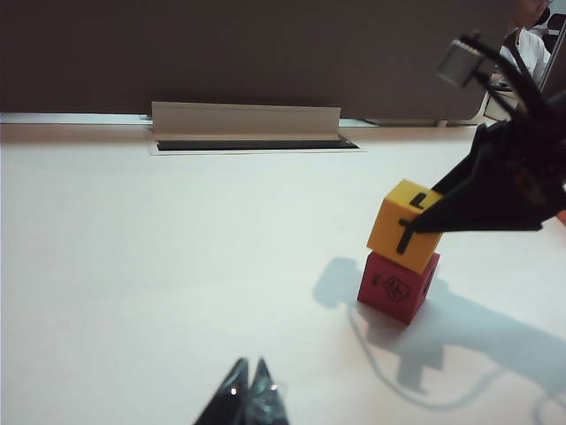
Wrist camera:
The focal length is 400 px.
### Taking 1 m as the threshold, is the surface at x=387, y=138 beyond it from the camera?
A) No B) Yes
A)

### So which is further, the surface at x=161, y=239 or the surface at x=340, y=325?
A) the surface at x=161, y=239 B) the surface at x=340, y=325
A)

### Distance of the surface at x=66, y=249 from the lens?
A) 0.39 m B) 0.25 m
A)

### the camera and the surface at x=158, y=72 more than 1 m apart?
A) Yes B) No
B)

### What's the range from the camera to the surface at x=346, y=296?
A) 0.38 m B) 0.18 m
A)

